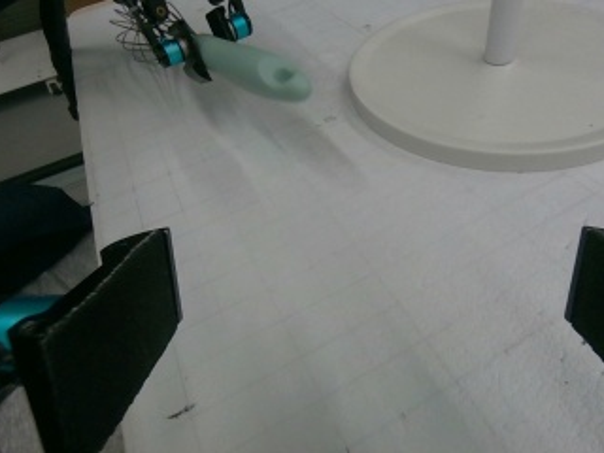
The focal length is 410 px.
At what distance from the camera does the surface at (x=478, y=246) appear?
It's roughly 188 mm from the lens.
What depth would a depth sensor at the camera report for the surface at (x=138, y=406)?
About 168 mm.
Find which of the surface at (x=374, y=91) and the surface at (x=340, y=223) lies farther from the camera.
I think the surface at (x=374, y=91).
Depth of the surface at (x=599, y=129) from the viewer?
Depth: 209 mm.
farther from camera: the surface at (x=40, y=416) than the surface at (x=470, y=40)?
no
